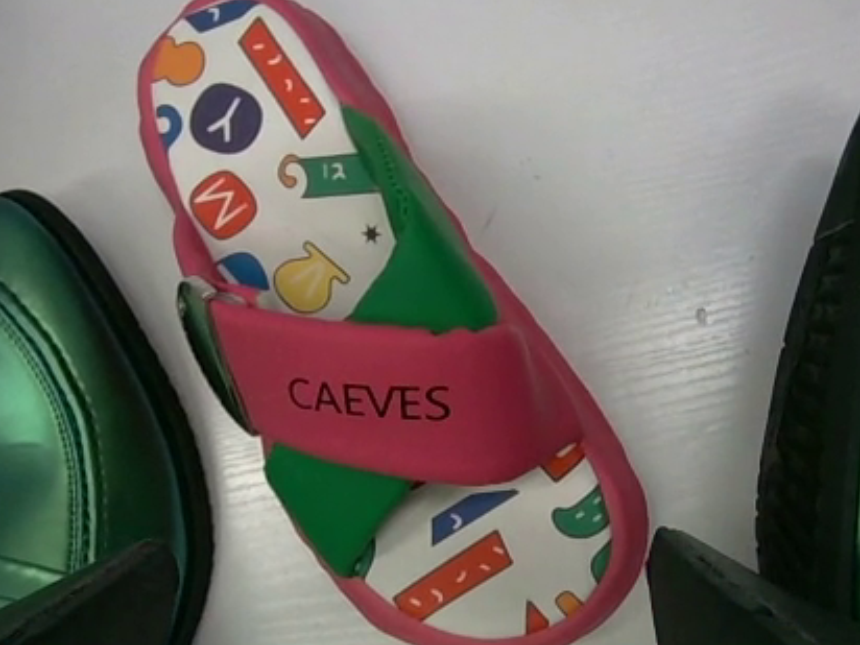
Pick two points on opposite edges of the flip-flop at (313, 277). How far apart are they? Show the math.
Physical size ≈ 24.6 cm
Edge pixels: (153, 47), (568, 641)
Size in pixels = √((568 - 153)² + (641 - 47)²) = 725 px
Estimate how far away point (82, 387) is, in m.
0.285
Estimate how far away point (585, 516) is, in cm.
25.7
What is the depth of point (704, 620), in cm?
11.9
